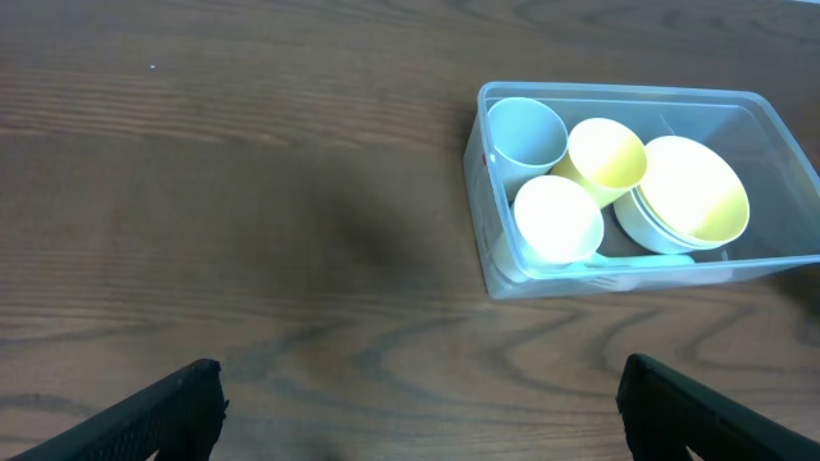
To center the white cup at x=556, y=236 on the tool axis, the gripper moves 11.0 cm right and 7.2 cm down.
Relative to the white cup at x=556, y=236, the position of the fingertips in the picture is lower.
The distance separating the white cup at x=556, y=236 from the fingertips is 25.2 cm.
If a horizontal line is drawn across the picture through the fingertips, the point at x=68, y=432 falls below it.
